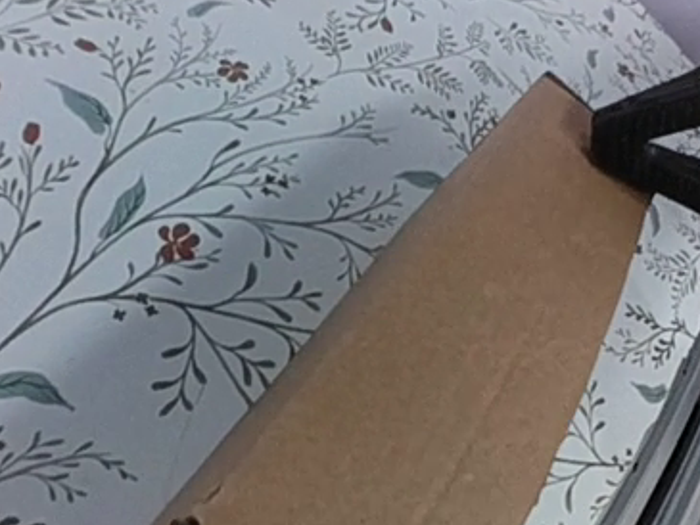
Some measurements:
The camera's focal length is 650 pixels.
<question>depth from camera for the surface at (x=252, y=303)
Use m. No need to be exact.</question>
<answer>0.22 meters</answer>
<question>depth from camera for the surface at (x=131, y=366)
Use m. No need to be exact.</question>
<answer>0.19 meters</answer>
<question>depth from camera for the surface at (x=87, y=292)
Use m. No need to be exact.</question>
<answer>0.19 meters</answer>
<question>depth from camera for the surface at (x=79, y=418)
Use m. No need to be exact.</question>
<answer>0.18 meters</answer>
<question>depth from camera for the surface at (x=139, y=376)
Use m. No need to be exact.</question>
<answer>0.19 meters</answer>
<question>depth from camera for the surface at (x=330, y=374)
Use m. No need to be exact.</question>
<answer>0.12 meters</answer>
